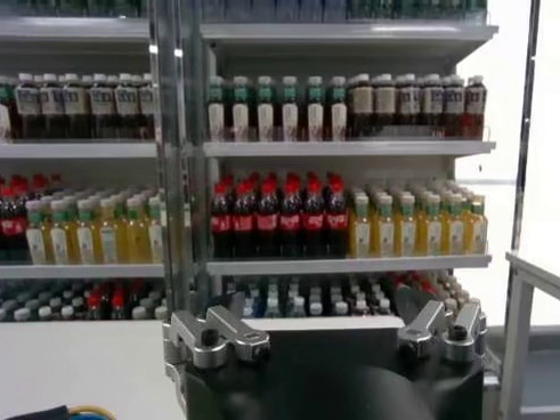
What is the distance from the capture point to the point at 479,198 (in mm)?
1133

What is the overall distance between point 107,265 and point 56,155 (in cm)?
35.0

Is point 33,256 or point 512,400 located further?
point 33,256

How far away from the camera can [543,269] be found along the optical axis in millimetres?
817

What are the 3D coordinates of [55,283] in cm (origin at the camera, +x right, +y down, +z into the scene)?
(-79.9, 26.3, 141.3)

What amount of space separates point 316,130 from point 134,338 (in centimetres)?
77.4

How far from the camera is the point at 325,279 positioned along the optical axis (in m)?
1.357

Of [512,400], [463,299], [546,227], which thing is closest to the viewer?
[512,400]

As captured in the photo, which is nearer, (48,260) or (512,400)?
(512,400)

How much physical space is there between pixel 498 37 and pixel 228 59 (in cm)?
108.0

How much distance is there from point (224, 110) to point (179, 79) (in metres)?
0.175

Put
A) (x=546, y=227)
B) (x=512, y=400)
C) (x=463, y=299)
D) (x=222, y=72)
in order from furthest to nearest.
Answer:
1. (x=546, y=227)
2. (x=222, y=72)
3. (x=463, y=299)
4. (x=512, y=400)

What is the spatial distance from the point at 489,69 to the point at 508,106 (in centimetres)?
17.2

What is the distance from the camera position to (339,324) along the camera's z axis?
23.62 inches

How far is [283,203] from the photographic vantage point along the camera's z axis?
1.148m

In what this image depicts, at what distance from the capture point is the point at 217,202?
3.745 feet

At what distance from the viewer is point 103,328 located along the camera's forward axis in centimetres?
61.6

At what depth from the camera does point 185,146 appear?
1.044m

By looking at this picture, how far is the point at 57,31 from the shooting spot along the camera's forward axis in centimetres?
113.4

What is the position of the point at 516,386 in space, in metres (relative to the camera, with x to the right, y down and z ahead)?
(0.660, 0.492, 0.991)

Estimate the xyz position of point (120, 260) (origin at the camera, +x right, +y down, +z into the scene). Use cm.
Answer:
(-47.9, 15.4, 118.3)

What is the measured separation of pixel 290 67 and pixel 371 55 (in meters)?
0.297

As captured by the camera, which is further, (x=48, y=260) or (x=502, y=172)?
(x=502, y=172)
